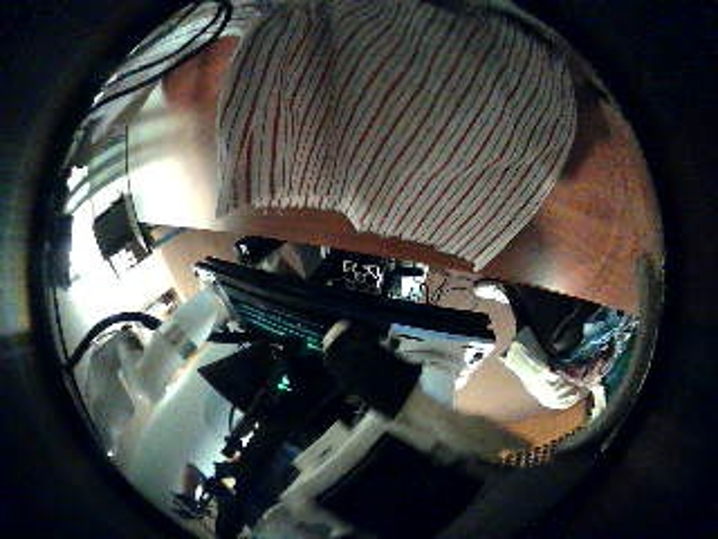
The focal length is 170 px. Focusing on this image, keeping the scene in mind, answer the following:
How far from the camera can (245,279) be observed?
265mm

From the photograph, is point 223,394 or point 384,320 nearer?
point 384,320

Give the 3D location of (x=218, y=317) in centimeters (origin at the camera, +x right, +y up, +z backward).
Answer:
(-30.5, -11.9, -31.0)

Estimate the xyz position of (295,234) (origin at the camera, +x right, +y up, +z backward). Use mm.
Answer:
(-34, 18, -95)

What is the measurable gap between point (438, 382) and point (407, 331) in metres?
0.08

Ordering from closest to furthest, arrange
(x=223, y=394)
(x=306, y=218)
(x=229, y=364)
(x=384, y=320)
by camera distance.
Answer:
(x=306, y=218) < (x=384, y=320) < (x=223, y=394) < (x=229, y=364)

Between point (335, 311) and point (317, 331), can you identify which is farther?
point (317, 331)

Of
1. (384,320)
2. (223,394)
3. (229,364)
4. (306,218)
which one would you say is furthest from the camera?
(229,364)

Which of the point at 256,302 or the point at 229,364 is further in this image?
the point at 229,364

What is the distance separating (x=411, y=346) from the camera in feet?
0.61

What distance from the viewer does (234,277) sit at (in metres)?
0.27

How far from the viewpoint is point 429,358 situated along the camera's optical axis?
17.9cm

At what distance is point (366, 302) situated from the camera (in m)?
0.21

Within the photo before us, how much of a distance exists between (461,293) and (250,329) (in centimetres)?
103.6

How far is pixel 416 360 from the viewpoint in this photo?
18.6cm

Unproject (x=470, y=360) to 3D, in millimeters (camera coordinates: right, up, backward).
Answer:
(145, -119, -166)

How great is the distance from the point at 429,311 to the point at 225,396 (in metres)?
0.41

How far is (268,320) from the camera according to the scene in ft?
0.98

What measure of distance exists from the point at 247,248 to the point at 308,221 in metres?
0.26

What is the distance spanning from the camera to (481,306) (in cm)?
88.1

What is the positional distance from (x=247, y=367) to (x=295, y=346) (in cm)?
17.3

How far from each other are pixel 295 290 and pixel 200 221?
153mm

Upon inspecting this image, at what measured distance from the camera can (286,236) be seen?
3.86 inches
